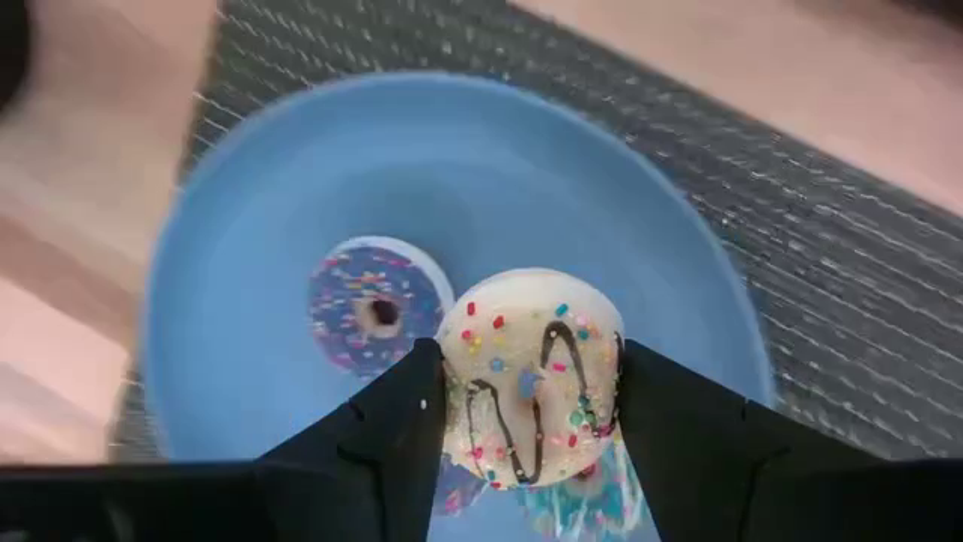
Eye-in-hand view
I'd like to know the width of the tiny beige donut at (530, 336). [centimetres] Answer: 3.3
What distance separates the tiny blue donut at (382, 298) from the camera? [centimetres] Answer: 15.4
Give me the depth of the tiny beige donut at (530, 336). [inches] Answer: 3.7
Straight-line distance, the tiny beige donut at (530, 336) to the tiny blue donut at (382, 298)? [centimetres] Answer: 7.2
